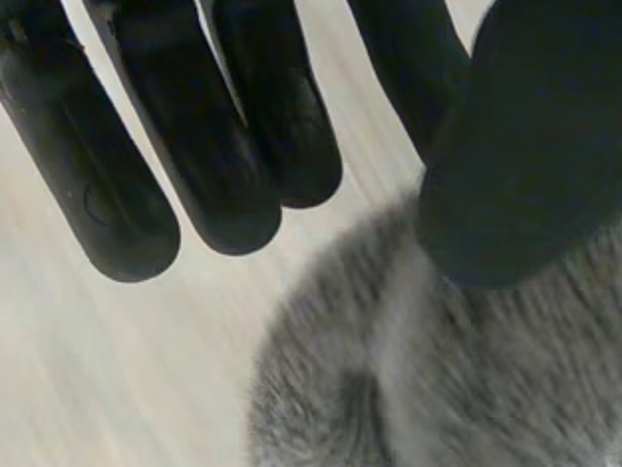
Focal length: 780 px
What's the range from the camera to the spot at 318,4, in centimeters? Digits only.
63
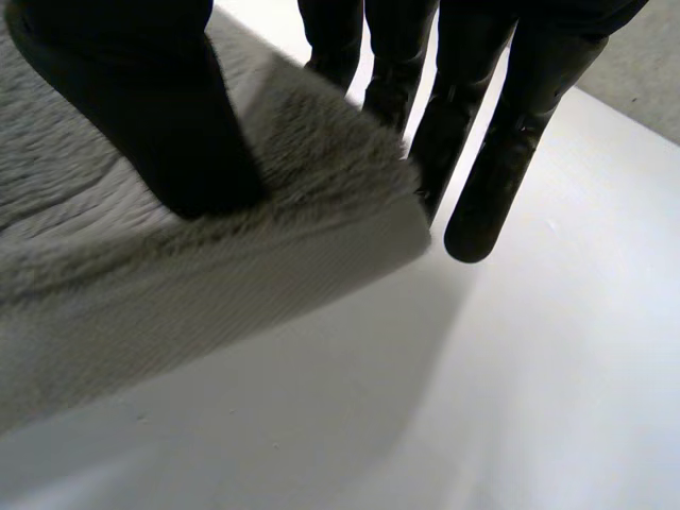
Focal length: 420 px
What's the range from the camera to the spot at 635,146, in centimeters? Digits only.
43
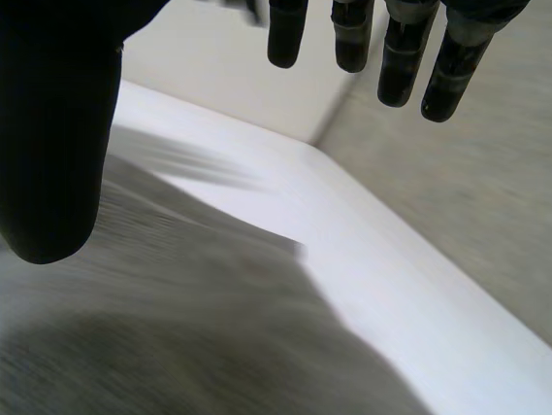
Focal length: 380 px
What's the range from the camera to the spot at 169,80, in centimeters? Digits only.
63
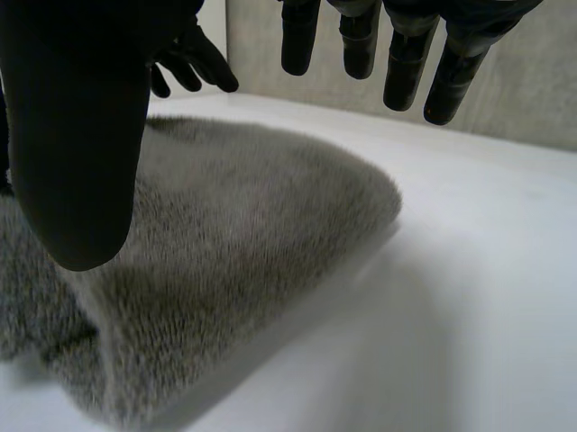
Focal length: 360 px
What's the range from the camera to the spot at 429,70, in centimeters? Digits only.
59
